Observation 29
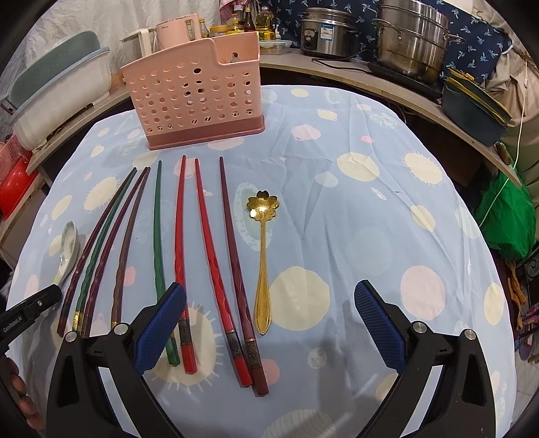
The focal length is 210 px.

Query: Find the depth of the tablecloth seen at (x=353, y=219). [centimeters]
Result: 17.4 centimeters.
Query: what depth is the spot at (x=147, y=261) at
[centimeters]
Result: 15.8 centimeters.
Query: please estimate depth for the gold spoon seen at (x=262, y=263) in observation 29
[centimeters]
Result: 15.7 centimeters.
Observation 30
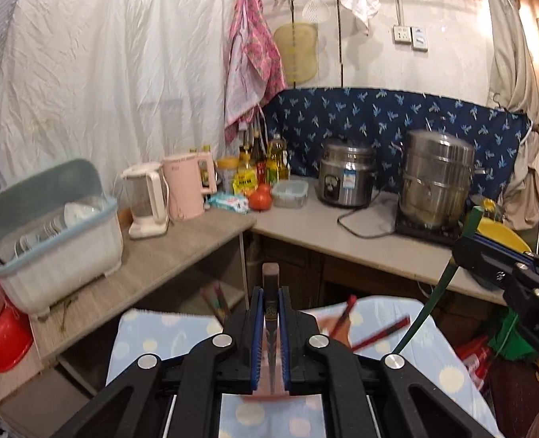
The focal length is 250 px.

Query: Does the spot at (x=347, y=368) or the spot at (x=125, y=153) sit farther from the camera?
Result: The spot at (x=125, y=153).
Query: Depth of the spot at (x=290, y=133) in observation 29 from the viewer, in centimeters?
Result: 26.5 centimeters.
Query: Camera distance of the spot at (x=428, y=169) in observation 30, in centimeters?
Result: 65.1 centimeters.
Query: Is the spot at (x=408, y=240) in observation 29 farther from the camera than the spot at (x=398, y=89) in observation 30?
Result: No.
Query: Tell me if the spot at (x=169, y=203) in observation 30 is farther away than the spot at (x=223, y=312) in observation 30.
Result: Yes.
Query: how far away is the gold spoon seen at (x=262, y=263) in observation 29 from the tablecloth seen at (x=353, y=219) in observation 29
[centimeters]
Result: 8.8 centimeters.
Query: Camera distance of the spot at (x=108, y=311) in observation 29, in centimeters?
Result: 12.8 centimeters.
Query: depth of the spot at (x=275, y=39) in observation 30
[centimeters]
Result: 118.1 centimeters.
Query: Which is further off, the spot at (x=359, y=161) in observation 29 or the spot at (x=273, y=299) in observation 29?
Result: The spot at (x=359, y=161) in observation 29.
